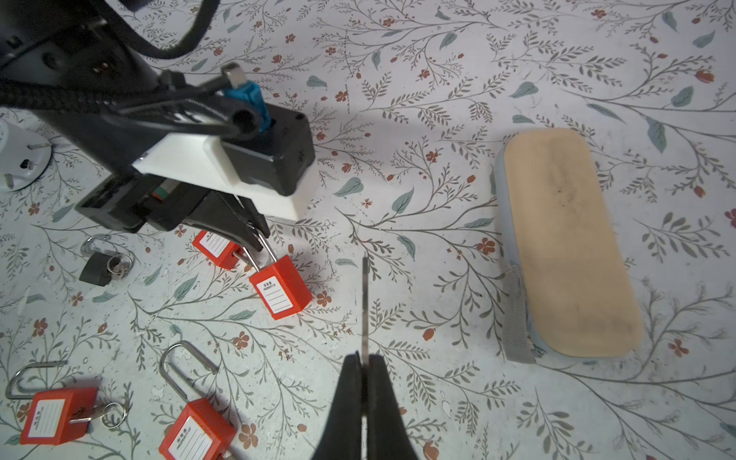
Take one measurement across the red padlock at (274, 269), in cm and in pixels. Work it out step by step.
Actual span ≈ 4.0 cm
Opposite edges: (252, 284), (291, 260)
Span in pixels = √((291 − 252)² + (284 − 260)²) = 46 px
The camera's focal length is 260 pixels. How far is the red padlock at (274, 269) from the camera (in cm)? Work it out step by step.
Depth = focal length × actual span ÷ span in pixels = 260 × 4.0 ÷ 46 = 22.6 cm
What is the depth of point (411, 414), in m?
0.21
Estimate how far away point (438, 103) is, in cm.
30.8
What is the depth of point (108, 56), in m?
0.13
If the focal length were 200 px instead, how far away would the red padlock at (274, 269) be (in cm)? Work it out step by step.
Depth = focal length × actual span ÷ span in pixels = 200 × 4.0 ÷ 46 = 17.4 cm
